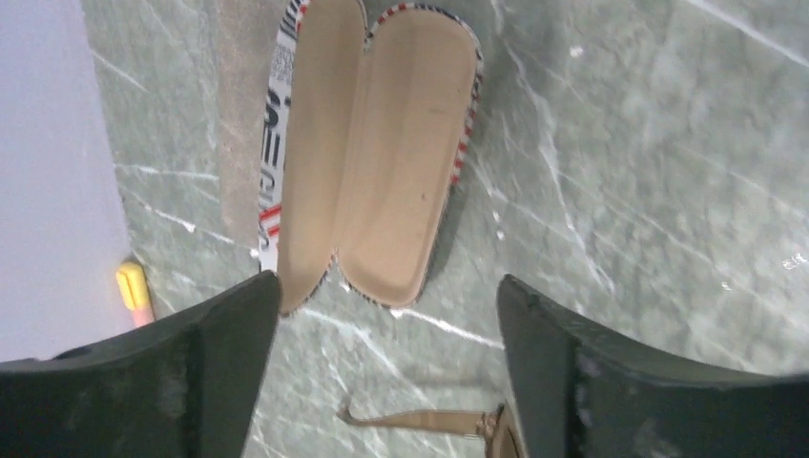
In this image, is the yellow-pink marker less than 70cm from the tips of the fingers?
yes

